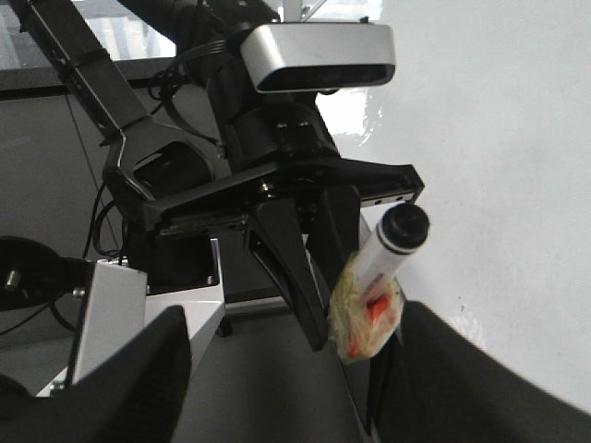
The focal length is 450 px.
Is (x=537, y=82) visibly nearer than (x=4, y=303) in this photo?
No

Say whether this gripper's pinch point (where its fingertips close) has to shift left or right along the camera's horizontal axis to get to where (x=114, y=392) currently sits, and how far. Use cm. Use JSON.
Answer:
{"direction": "left", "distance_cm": 3.1}

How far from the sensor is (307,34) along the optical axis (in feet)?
0.68

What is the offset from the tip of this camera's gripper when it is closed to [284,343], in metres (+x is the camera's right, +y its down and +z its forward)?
(-0.044, 0.368, 1.257)

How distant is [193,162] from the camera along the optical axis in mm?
473

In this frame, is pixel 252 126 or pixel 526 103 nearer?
pixel 252 126

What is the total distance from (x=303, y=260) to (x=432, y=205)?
220 mm

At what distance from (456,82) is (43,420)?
18.37 inches

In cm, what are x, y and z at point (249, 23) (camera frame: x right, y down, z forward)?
(-2.3, -8.9, 21.5)

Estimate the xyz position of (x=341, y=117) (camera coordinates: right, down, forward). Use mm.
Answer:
(54, -122, 586)

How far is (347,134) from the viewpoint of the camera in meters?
0.56

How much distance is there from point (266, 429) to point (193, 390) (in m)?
0.27

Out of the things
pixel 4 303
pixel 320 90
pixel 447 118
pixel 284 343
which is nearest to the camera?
pixel 4 303

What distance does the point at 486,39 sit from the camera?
456 mm

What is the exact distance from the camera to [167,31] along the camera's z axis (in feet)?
1.06

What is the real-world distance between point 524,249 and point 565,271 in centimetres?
3.2

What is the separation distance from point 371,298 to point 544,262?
18.8 centimetres

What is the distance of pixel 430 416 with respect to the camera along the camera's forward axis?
0.318ft

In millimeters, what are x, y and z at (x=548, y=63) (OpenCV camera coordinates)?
(211, -126, 385)

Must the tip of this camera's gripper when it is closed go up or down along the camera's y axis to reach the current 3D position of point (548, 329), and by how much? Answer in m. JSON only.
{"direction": "down", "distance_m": 0.041}

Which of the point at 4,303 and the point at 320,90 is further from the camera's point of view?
the point at 320,90

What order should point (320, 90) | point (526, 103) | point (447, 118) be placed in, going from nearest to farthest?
point (320, 90), point (526, 103), point (447, 118)

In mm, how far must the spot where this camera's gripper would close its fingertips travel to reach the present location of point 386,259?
46

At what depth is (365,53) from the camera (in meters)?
0.21

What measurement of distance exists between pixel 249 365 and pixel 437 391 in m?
1.34

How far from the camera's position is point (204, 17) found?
29.6 cm

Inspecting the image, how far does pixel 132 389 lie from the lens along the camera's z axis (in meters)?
0.08
